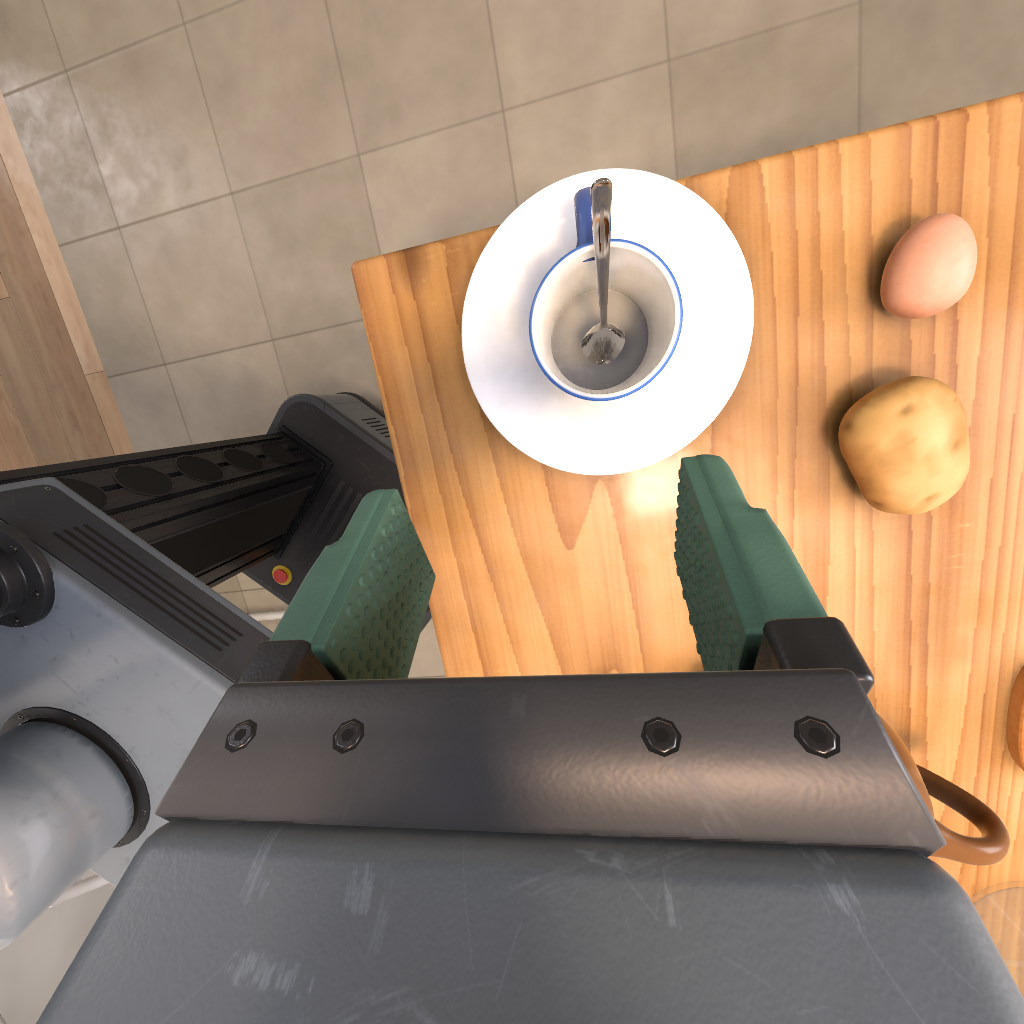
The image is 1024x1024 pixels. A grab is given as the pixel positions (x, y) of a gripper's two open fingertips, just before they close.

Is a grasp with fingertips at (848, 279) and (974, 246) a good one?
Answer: Yes

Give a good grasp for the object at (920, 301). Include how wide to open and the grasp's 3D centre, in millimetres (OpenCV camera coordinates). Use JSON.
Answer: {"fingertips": [[906, 202], [923, 339]], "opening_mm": 83, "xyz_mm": [254, -151, 283]}

